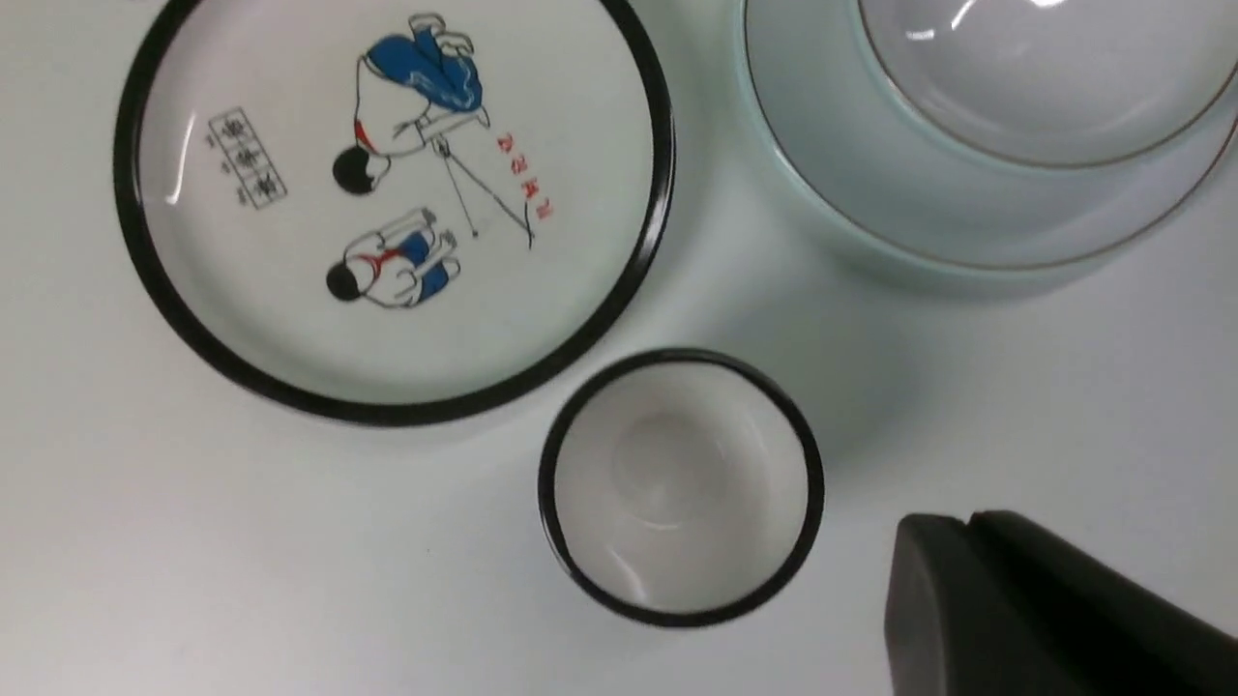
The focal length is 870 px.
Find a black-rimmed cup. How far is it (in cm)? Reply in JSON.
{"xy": [681, 477], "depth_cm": 30.1}
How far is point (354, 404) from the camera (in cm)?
28.8
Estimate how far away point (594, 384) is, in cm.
23.6
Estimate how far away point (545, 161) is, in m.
0.31
